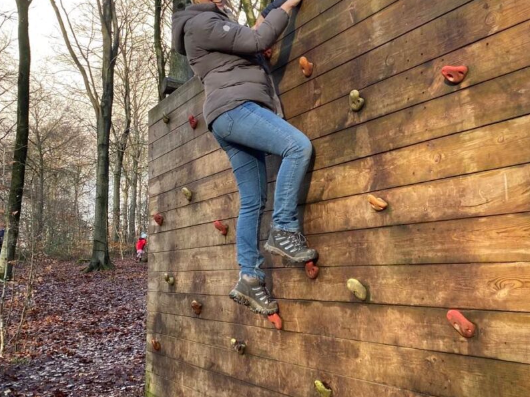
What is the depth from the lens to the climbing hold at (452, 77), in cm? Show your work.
Opposite edges: (441, 72), (468, 72)
Actual span across the view ~ 10.8 cm
Apparent span = 468 - 441 = 27 px
Focal length ~ 590 px
Depth = focal length * actual span / apparent span = 590 * 10.8 / 27 = 236.0 cm
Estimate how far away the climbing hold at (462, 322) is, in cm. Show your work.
Opposite edges: (447, 312), (474, 335)
Actual span across the view ~ 13.8 cm
Apparent span = sqrt((474 - 447)**2 + (335 - 312)**2) = 35 px
Depth = focal length * actual span / apparent span = 590 * 13.8 / 35 = 232.6 cm
